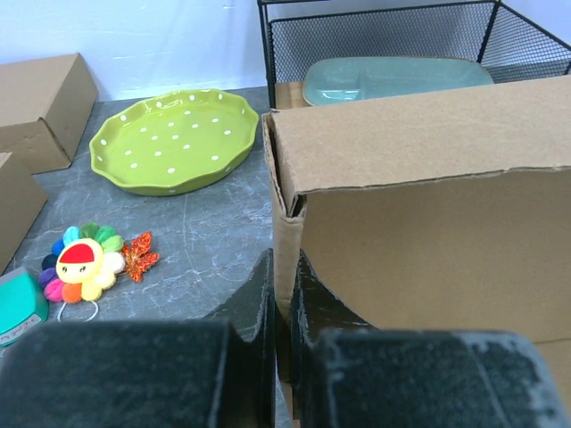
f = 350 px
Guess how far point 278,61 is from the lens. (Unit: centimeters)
about 49.9 cm

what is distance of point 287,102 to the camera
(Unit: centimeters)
about 44.7 cm

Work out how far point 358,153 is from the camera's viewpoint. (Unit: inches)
about 3.9 in

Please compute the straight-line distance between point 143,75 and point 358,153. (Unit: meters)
about 0.522 m

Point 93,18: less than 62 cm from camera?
yes

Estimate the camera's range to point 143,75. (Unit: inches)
about 20.5 in

